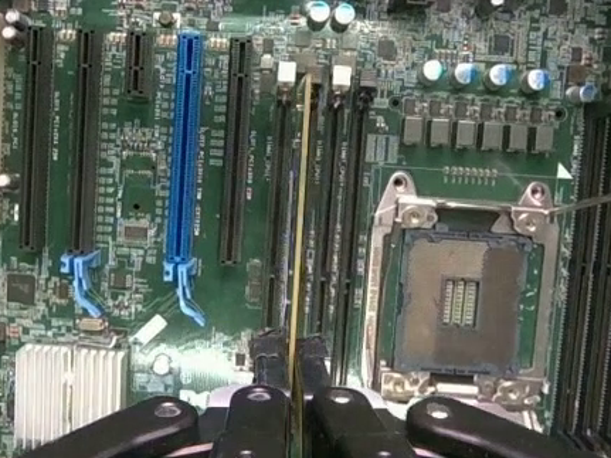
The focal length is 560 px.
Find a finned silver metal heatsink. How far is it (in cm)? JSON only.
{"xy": [68, 384], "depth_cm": 22.8}
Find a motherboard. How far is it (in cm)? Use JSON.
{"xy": [192, 143], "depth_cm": 22.2}
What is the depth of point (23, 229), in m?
0.223
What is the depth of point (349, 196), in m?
0.228
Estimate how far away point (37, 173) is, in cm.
22.4
